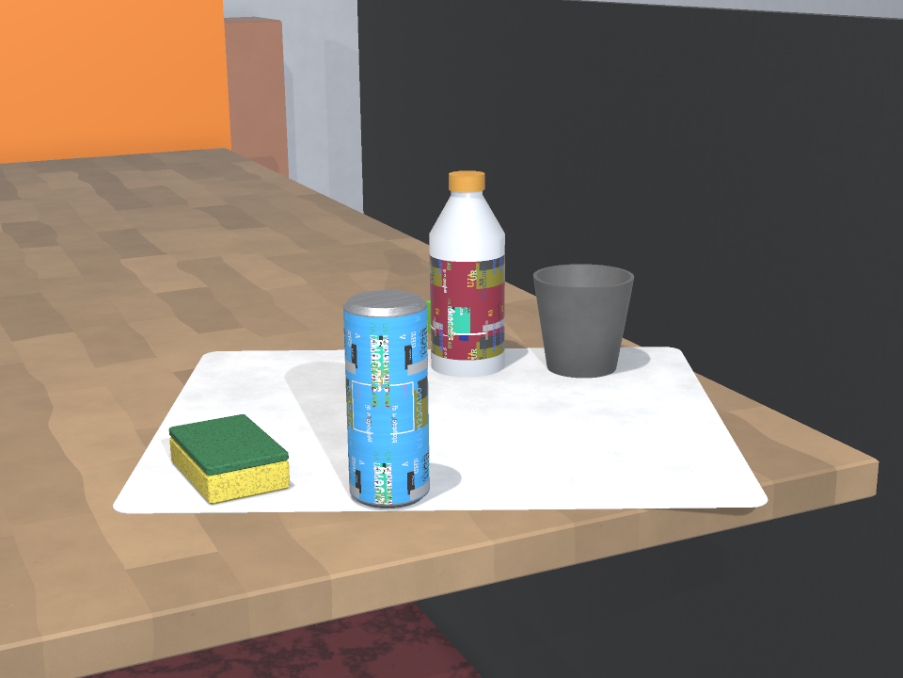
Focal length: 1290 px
[request] Would the can at (387, 397) be more than 0.4 m from the camera in this shot?
[reply] Yes.
[request] Which is at less depth: the bottle at (467, 282) or pixel (421, 460)?
[reply] Comparing the bottle at (467, 282) and pixel (421, 460), the smaller distance from the camera belongs to pixel (421, 460).
[request] What's the z-distance of the cup at (582, 317) from the camera?
[reply] From the viewpoint of this photo, the cup at (582, 317) is 1.061 m away.
[request] Please report the distance between the lens and the sponge at (229, 459).
[reply] The sponge at (229, 459) is at a depth of 0.847 m.
[request] Pixel (92, 469) or pixel (788, 201), which one's closer?
[reply] Of pixel (788, 201) and pixel (92, 469), the one in front from the camera's view is pixel (92, 469).
[request] Need the camera-distance difference: pixel (396, 152) minus pixel (765, 216).
[reply] Taking pixel (765, 216) as the reference, pixel (396, 152) is farther away by 0.946 m.
[request] what depth is pixel (540, 544) at
[reply] From the viewpoint of this photo, pixel (540, 544) is 0.804 m away.
[request] Find the distance between pixel (374, 435) and the camera.
[reply] In camera coordinates, pixel (374, 435) has a depth of 0.816 m.
